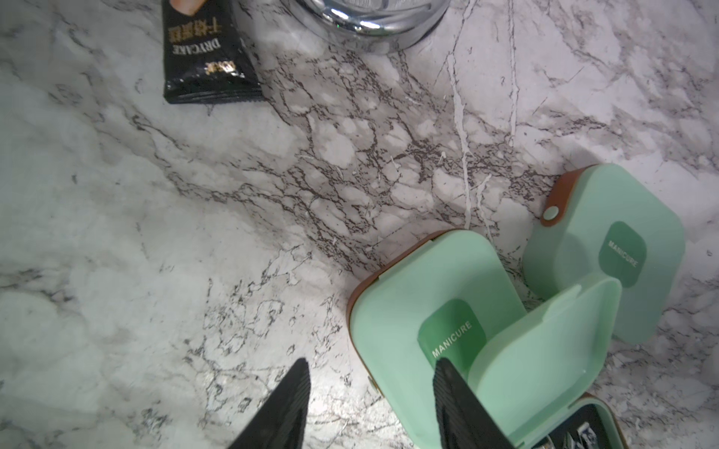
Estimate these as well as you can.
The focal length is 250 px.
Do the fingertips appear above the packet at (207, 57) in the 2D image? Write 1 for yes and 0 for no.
0
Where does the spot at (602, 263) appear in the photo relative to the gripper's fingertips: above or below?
above
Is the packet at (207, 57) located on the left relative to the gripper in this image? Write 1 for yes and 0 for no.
1
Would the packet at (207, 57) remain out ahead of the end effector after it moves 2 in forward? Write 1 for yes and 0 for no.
1
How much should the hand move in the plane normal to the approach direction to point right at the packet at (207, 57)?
left: 3.4 in; up: 4.1 in
